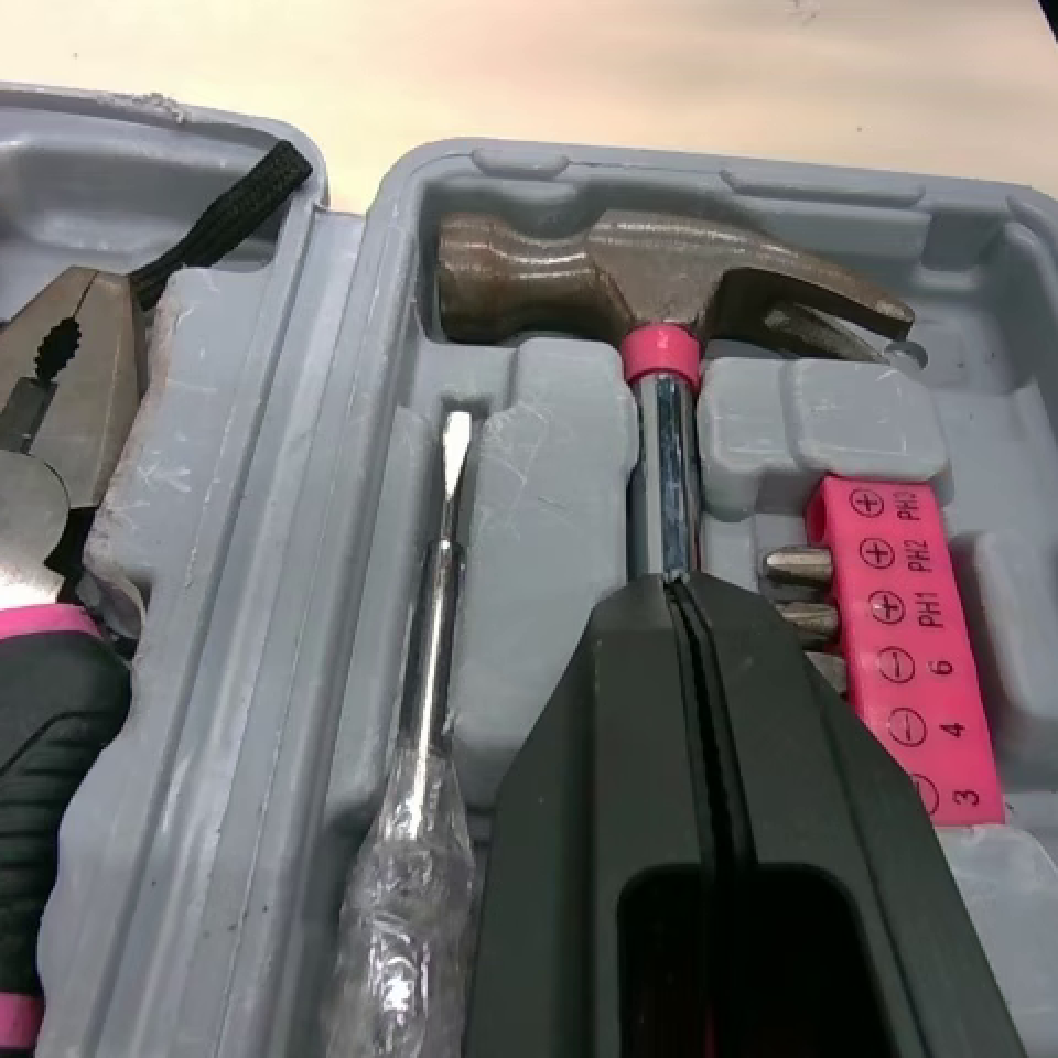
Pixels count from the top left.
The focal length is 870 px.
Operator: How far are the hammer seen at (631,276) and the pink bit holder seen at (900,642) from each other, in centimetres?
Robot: 6 centimetres
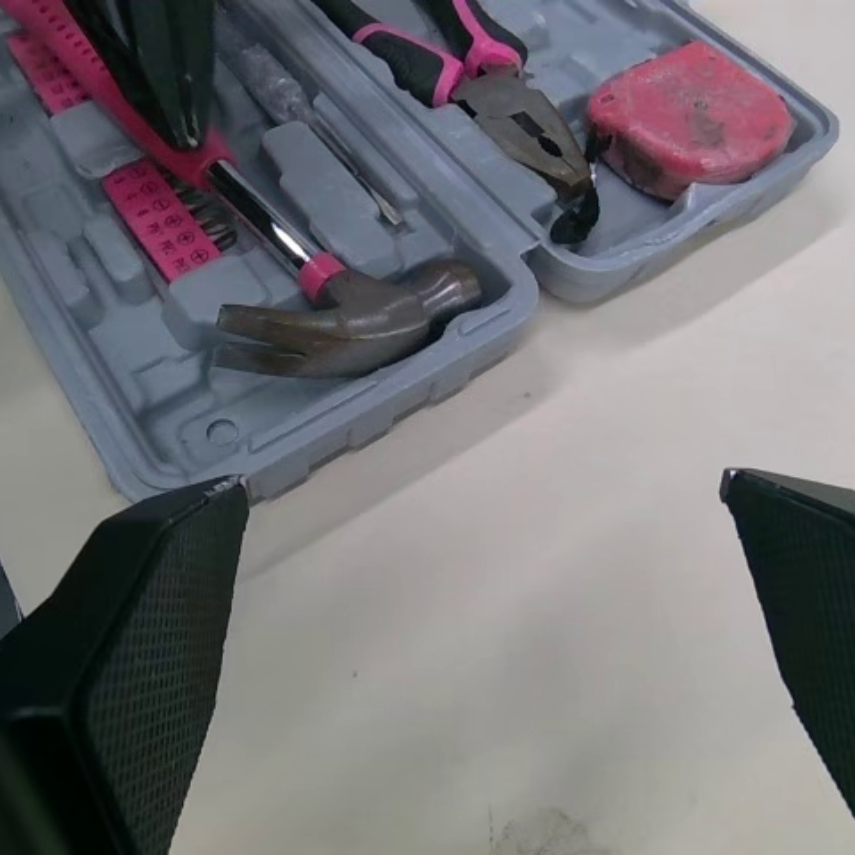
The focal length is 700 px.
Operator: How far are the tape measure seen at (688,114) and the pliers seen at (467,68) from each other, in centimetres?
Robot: 8 centimetres
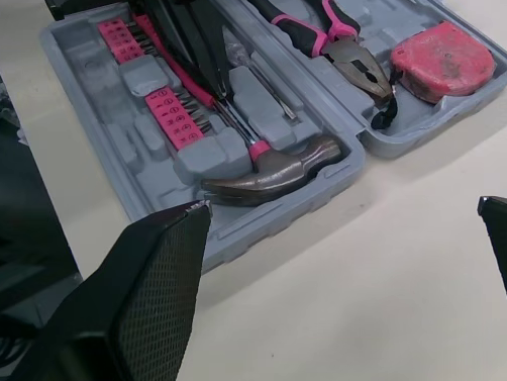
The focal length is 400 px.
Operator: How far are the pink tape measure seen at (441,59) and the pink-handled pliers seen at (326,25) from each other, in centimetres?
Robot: 8 centimetres
